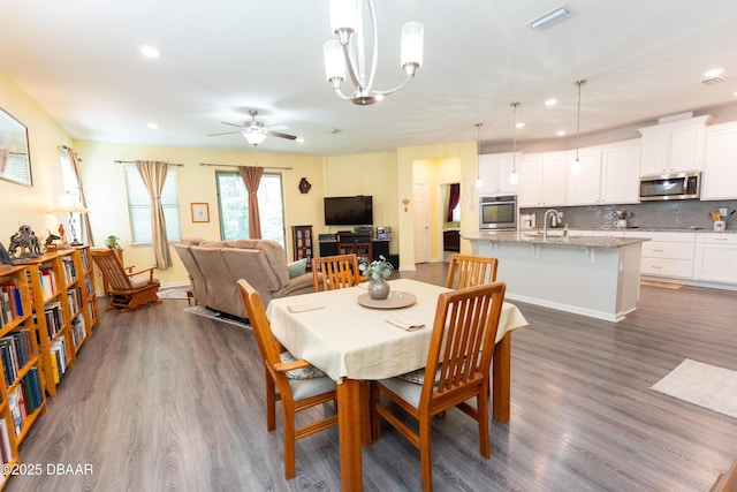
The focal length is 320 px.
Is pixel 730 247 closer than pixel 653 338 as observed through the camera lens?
No

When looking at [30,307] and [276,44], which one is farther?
[276,44]

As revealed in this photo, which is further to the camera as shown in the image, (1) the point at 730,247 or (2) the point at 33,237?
(1) the point at 730,247

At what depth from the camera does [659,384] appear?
243 centimetres

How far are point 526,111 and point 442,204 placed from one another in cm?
393

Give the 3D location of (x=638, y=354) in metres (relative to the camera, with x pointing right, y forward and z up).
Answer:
(2.44, 2.92, -0.98)

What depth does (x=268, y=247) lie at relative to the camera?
11.8 feet

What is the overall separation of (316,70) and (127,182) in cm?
487

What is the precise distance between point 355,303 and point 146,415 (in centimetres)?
168

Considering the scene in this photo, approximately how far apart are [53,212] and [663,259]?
8801mm

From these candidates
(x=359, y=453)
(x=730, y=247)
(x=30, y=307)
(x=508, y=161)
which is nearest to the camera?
(x=359, y=453)

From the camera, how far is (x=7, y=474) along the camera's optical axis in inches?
66.8

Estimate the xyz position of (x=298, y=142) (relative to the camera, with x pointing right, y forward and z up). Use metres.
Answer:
(-1.37, 6.39, 2.04)

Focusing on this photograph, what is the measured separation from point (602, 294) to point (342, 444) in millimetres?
3745

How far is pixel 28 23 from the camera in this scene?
232 centimetres

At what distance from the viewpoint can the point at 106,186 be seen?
5867mm

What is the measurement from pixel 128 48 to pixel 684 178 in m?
7.45

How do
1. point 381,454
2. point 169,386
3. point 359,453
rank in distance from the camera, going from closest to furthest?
point 359,453 < point 381,454 < point 169,386

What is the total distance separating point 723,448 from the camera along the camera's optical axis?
1.80 meters

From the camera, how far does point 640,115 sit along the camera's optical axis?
5223 millimetres

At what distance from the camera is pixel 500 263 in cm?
501

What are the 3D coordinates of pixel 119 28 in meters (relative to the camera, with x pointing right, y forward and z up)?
(-1.86, 2.42, 1.62)

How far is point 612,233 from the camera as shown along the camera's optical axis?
5.74 metres
